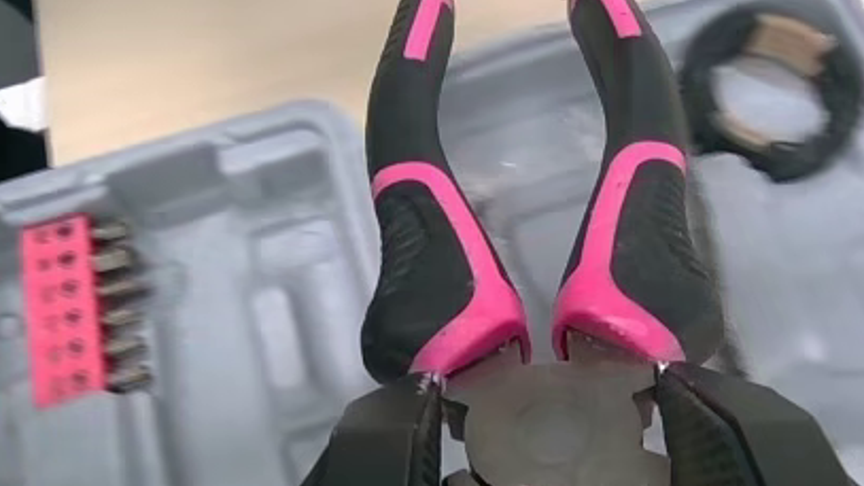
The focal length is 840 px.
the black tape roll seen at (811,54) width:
4 cm
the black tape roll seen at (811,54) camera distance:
21 cm
